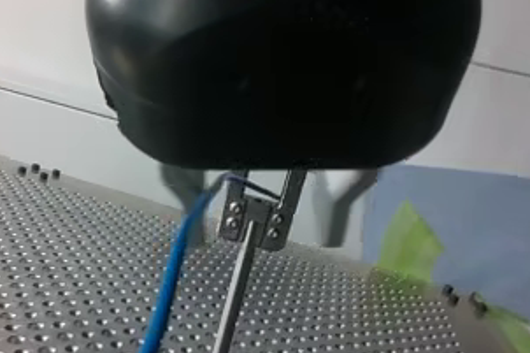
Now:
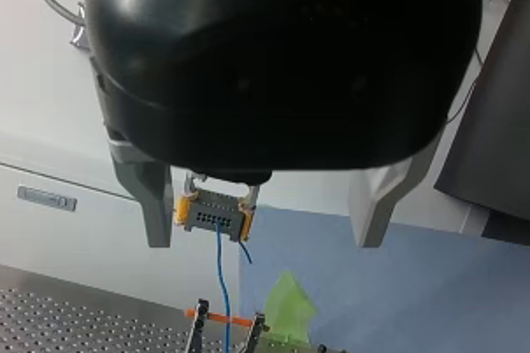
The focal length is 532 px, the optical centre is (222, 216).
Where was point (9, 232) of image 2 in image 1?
[140, 189]
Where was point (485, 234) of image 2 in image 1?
out of view
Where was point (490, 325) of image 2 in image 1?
out of view
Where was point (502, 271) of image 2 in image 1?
out of view
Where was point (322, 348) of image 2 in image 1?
[447, 288]
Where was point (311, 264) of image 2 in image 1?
[446, 218]
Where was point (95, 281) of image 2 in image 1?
hidden
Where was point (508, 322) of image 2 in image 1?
out of view
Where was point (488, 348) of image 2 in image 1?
out of view
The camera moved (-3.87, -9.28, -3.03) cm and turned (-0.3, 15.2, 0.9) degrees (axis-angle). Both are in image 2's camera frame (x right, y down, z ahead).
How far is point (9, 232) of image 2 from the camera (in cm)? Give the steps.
Same point in image 1: (140, 189)
Lens distortion: small
Without the rotation = (140, 189) rotated by (0.3, -15.2, -0.9) degrees = (-15, 186)
Shift in y = 186 − 232 = -46 px
Pixels from centre = 186 − 216 = -30 px
Depth = (focal length × move down − pixels from centre × move ahead) ÷ shift = (532 × (-9.28) − (-30) × (-3.03)) ÷ (-46) = (-4936.96 − 90.9) ÷ (-46) = -5027.86 ÷ (-46) = 109.3 cm
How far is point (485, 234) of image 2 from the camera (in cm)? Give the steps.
Same point in image 1: out of view, so can't triangulate
Estimated depth ≈ 135.9 cm
